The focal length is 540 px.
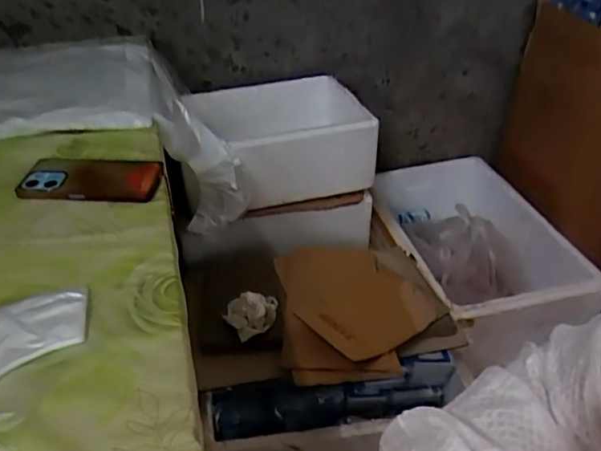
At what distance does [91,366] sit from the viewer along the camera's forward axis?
426 mm

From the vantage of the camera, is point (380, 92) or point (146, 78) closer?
point (146, 78)

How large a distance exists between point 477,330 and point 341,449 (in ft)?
1.349

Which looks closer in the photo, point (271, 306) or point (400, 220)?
point (271, 306)

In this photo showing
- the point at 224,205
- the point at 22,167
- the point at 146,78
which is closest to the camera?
the point at 22,167

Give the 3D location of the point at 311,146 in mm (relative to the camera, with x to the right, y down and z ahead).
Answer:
(20, -147, 1012)

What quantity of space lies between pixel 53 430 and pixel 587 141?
129.0 centimetres

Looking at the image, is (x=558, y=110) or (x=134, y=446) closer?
(x=134, y=446)

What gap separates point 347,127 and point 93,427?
0.763 m

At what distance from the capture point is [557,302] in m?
1.120

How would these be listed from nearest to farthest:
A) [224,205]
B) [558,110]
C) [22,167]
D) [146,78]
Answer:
[22,167], [146,78], [224,205], [558,110]

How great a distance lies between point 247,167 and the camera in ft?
3.168

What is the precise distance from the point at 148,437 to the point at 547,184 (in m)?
1.273

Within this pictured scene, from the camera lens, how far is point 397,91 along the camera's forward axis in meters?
1.397

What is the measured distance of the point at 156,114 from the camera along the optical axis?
761 millimetres

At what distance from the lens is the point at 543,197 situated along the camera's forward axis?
139.5 cm

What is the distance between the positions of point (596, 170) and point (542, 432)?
1158 mm

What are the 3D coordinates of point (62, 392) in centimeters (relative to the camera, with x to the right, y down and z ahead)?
(-18.3, 12.9, 40.6)

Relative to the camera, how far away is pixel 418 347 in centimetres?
87.7

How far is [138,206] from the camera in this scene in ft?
1.953

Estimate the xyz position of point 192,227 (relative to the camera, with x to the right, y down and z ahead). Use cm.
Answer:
(-19.9, 0.4, 98.2)

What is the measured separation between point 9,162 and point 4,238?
0.485 feet

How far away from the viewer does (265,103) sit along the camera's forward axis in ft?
3.751
